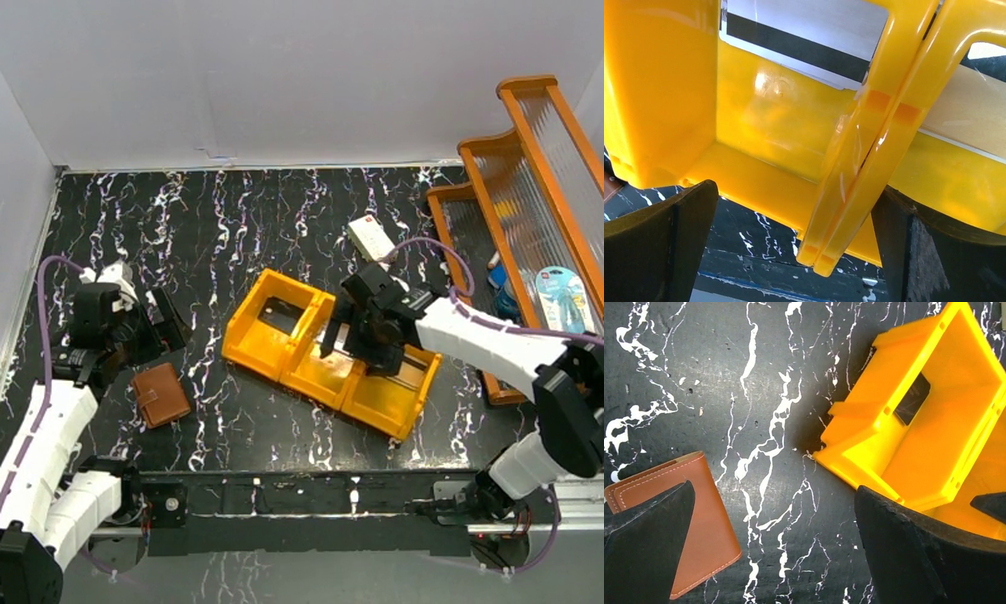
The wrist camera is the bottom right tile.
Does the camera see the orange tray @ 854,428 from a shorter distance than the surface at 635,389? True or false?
false

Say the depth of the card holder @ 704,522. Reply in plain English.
The card holder @ 704,522 sits about 8.6 inches away.

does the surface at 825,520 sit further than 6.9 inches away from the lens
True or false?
true

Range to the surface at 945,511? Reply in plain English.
Approximately 15.4 inches.

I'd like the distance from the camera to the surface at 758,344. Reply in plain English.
9.5 inches from the camera.

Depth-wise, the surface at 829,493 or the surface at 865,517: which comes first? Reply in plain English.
The surface at 865,517 is nearer.

